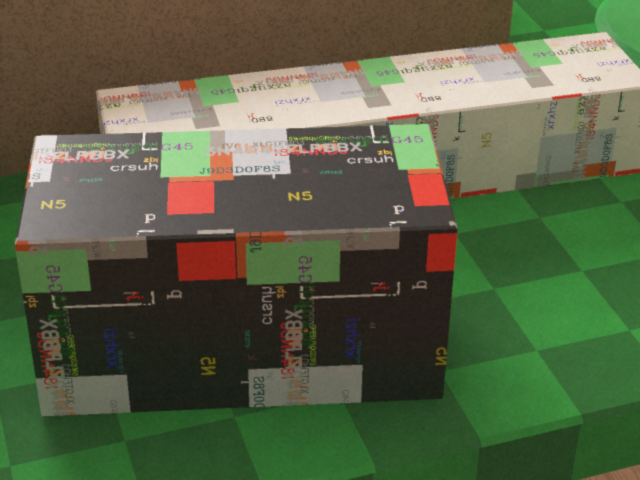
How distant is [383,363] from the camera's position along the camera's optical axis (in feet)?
1.363

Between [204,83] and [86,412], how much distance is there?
14.8cm

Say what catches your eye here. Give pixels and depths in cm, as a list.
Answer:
- box (236, 268): 38.9 cm

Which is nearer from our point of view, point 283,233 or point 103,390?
point 283,233

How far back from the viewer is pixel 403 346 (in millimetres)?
412

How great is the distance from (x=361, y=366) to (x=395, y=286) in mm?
33

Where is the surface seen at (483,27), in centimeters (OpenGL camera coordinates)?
(7.2, 9.4, -58.9)

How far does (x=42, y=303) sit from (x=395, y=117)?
160mm

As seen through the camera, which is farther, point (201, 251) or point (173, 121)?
point (173, 121)

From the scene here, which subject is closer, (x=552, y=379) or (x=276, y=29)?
(x=552, y=379)

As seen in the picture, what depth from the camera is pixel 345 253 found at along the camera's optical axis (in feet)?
1.276

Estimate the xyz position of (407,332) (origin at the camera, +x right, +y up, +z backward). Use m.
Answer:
(0.027, -0.028, -0.409)

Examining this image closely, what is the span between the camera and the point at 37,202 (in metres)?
0.394

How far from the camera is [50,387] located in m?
0.411

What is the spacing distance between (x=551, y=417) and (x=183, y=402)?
0.380 ft

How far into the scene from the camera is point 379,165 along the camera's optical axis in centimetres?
41.2

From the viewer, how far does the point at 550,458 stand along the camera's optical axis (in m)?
0.426

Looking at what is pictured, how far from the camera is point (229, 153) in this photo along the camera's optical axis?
1.367 feet
